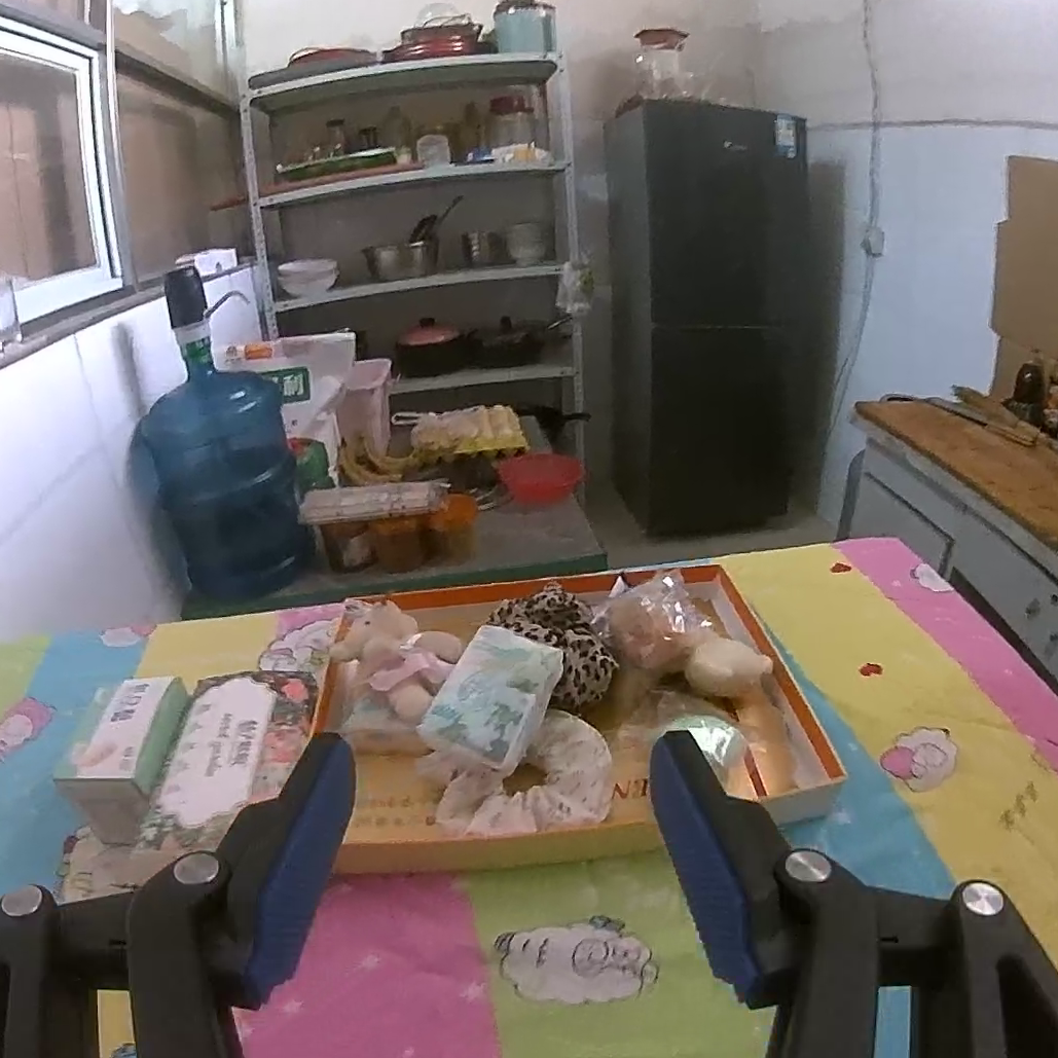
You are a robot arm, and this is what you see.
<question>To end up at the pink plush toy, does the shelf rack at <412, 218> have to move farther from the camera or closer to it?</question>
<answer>Closer.</answer>
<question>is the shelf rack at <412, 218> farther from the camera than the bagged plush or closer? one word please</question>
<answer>Farther.</answer>
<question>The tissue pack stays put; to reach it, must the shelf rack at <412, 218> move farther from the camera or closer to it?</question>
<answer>Closer.</answer>
